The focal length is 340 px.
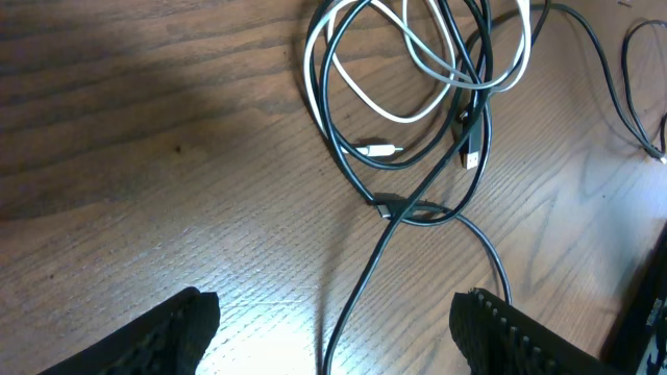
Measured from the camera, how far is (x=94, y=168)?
137mm

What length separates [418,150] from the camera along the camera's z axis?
0.762 feet

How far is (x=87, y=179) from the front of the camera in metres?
0.14

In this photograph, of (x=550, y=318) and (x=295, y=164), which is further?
(x=550, y=318)

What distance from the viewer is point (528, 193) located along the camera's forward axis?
0.30 metres

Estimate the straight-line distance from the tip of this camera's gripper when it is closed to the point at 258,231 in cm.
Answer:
8.6

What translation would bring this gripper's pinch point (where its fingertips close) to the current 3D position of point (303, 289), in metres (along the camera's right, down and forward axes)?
(-0.016, 0.021, 0.088)

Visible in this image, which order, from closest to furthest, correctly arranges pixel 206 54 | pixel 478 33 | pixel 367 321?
pixel 206 54 → pixel 367 321 → pixel 478 33

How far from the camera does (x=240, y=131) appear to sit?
0.17m

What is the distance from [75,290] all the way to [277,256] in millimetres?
85

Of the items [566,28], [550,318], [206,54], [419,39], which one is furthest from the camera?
[566,28]

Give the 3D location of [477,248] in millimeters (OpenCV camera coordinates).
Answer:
(109, 47, 260)

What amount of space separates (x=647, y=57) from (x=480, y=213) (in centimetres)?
43.8

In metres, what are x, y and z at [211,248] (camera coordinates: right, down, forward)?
(-0.059, 0.028, 0.159)

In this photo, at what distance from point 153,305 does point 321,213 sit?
0.301 ft

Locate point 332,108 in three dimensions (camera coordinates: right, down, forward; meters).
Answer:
(-0.002, -0.046, 0.197)

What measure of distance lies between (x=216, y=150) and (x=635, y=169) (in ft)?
1.71

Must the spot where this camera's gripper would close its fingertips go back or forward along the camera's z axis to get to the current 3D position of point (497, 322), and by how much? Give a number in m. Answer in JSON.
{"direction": "back", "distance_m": 0.018}

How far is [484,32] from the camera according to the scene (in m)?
0.26

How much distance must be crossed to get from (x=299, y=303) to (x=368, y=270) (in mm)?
45

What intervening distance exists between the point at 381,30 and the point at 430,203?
0.12m

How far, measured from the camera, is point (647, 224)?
1.465 ft

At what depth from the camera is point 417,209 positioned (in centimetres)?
22.9

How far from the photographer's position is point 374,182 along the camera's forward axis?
0.21 m

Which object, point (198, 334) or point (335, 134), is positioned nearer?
point (198, 334)

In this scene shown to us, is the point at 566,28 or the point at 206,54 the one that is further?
the point at 566,28

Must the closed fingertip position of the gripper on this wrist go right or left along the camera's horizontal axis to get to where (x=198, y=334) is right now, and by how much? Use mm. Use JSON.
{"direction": "left", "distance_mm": 36}
